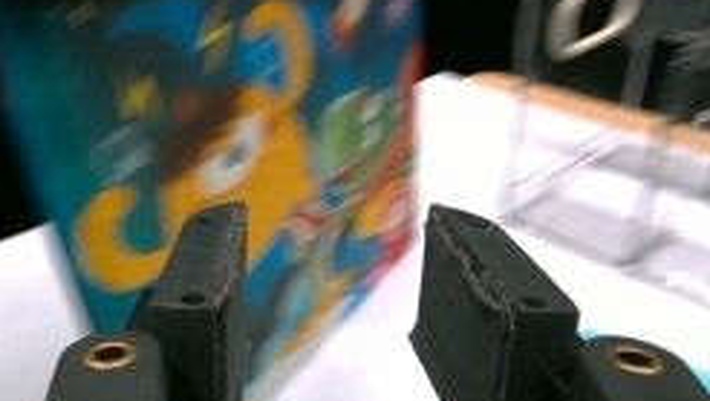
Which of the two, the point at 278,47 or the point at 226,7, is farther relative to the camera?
the point at 278,47

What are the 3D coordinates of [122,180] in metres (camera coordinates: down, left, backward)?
(-0.006, 0.069, -0.179)

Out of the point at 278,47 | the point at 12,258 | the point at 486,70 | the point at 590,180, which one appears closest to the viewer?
the point at 278,47

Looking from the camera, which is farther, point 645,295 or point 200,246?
point 645,295

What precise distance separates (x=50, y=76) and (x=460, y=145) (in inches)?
15.12

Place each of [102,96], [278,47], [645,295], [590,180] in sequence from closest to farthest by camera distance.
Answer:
[102,96]
[278,47]
[645,295]
[590,180]

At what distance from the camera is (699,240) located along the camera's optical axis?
0.378 m

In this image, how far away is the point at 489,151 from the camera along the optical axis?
0.491m

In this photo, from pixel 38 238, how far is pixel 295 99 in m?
0.258

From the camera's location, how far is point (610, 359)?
0.250ft

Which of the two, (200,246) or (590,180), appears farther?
(590,180)

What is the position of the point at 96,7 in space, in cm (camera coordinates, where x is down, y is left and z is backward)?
(-5.1, 6.8, -16.0)

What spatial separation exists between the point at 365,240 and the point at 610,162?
0.730 feet

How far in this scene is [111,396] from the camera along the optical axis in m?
0.060

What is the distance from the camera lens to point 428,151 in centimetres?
49.5

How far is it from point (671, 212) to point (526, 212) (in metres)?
0.086

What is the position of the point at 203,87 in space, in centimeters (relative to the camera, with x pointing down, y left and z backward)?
(-3.7, 5.0, -20.2)

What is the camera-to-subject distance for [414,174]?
356 mm

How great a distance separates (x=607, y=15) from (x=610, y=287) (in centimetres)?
16.2

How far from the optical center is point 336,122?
27.5 cm

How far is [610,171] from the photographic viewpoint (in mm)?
450

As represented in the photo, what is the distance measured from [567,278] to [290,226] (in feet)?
0.566

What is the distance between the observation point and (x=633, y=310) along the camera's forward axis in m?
0.332
